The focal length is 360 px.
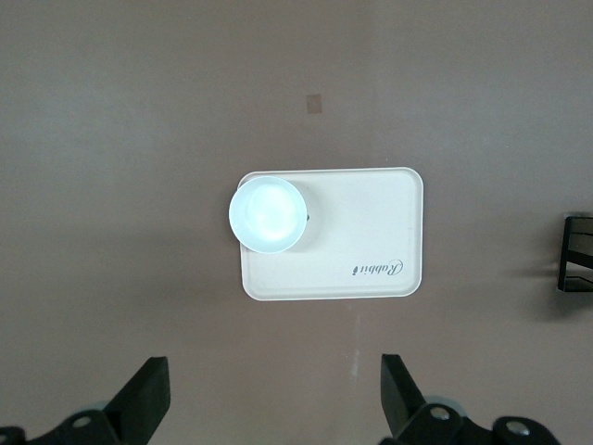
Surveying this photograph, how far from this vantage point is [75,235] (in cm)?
60.6

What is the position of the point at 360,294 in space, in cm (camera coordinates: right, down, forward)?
(10.6, 11.7, 62.0)

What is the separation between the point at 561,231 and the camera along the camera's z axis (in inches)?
23.90

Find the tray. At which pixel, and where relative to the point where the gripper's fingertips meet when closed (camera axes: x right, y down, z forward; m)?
(371, 222), offset (0.131, -0.068, 0.439)

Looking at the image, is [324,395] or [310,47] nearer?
[310,47]

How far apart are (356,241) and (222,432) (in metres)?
0.431

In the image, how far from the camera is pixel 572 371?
643 mm

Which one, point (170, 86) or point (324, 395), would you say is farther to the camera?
point (324, 395)

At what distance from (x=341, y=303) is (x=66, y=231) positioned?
486mm

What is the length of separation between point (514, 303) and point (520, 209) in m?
0.165

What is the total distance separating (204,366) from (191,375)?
0.030 m

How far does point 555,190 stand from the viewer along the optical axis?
597 mm

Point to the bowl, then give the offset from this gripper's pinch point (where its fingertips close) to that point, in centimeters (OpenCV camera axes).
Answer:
[267,214], offset (-4.1, -8.1, 41.8)

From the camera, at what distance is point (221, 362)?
63.9cm

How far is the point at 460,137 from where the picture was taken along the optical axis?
0.584 m

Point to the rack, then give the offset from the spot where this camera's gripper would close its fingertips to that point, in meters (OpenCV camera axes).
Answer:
(576, 265), offset (0.486, 0.005, 0.446)

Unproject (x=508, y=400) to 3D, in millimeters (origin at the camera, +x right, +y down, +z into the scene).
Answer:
(382, 317, 650)

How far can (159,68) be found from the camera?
0.567 metres

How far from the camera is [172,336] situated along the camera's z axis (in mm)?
632
